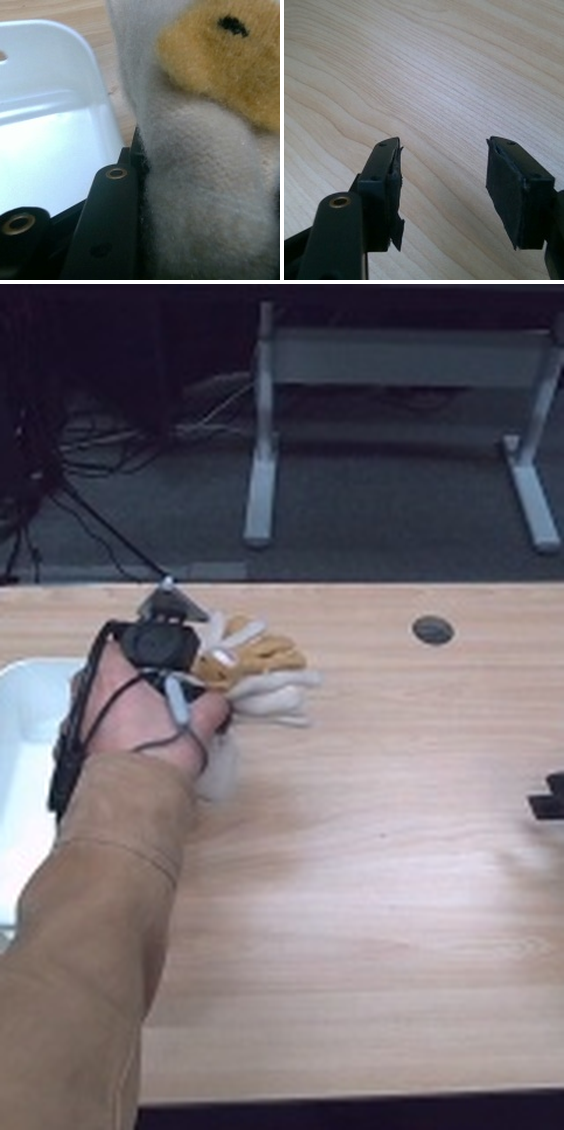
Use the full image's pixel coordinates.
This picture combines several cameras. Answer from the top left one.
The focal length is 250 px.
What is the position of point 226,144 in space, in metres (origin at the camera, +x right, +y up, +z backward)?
(0.022, -0.001, -0.062)

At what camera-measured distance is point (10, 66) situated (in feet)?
0.767

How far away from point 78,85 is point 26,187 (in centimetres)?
11.0

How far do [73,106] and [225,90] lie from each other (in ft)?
0.736

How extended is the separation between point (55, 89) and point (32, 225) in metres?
0.226

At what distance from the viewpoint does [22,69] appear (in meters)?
0.241

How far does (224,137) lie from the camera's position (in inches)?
2.45

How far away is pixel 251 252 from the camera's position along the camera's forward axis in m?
0.058

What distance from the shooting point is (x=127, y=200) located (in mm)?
68

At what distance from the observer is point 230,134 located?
0.062 meters

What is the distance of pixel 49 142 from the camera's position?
25.9 cm

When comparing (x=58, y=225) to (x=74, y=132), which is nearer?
(x=58, y=225)

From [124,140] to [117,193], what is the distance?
19.5 cm

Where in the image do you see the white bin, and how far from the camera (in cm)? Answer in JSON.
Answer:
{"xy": [12, 134], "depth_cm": 25.9}

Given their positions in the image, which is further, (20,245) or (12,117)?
(12,117)

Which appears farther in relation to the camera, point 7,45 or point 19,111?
point 19,111

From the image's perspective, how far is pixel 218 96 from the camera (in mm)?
66

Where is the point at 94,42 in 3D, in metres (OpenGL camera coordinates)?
(-0.050, 0.108, -0.289)
